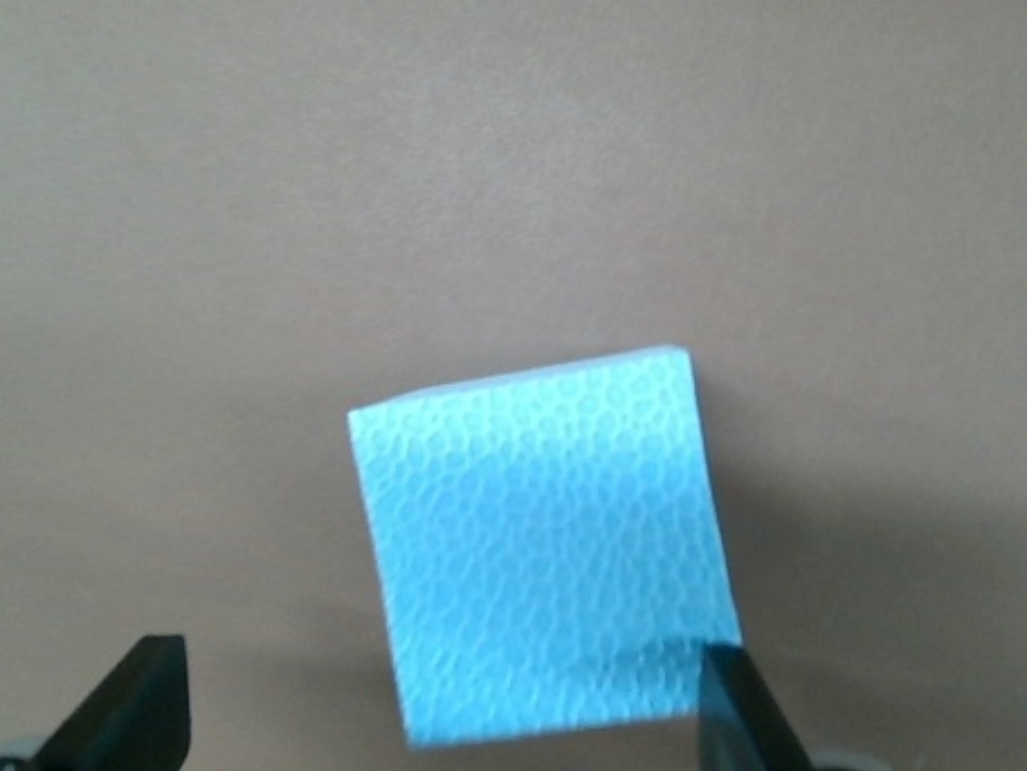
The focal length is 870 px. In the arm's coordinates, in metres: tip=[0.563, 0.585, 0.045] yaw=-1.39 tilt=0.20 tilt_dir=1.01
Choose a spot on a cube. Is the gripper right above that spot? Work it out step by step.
Cube: pixel (549, 554)
Spot straight below the gripper: (456, 651)
Error right in the picture ≈ 0.018 m
Error up in the picture ≈ 0.019 m
Picture right, in the arm's axes = (cos(yaw), sin(yaw)) = (cos(-1.39), sin(-1.39)) = (0.180, -0.984)
Picture up, in the arm's axes = (-sin(yaw), cos(yaw)) = (0.984, 0.180)
Move = error right * picture right + error up * picture up = 0.018 * (0.180, -0.984) + 0.019 * (0.984, 0.180) = (0.022, -0.014) m
New position = tip + move = (0.563, 0.585) + (0.022, -0.014) = (0.585, 0.571) m
Length of the move = sqrt(0.022^2 + (-0.014)^2) = 0.026 m
Lined up (within 0.02 m)? 0.026 >= 0.02, so no
